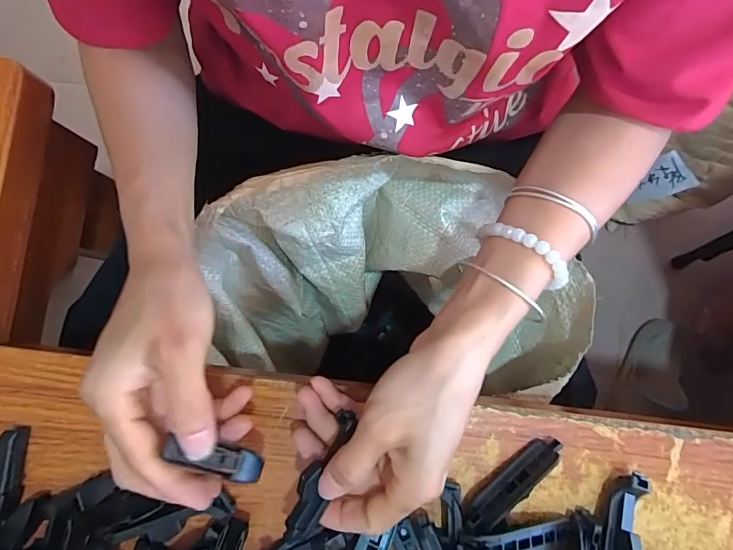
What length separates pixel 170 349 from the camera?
209 mm

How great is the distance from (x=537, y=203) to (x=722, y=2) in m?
0.12

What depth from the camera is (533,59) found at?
20.9 cm

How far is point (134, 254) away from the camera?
24.1 cm

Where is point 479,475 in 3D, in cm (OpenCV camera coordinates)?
(7.1, 12.5, 27.4)

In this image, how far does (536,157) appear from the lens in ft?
0.92

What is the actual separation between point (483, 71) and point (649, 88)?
0.09m

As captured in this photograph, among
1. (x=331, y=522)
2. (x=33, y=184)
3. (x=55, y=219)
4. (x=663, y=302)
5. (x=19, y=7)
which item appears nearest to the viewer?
(x=331, y=522)

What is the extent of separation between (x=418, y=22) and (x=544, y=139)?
122 millimetres

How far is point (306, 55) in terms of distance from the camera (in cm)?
23.0

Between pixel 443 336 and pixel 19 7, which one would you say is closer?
pixel 443 336

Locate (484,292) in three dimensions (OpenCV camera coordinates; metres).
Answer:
(0.065, 0.010, 0.239)

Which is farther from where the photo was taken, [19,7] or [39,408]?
[19,7]

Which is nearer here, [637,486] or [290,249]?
[637,486]

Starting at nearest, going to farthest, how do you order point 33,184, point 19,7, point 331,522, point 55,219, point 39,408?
point 331,522
point 39,408
point 33,184
point 55,219
point 19,7

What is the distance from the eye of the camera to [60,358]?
29.3 cm

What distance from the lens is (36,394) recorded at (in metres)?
0.29

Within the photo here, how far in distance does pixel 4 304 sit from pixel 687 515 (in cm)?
47.7

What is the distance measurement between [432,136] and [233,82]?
6.95 inches

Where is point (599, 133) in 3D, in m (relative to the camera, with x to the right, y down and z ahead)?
(0.139, -0.084, 0.256)

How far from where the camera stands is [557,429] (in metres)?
0.27

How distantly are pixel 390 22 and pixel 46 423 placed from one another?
0.32 metres

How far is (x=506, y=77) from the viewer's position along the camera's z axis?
224 millimetres
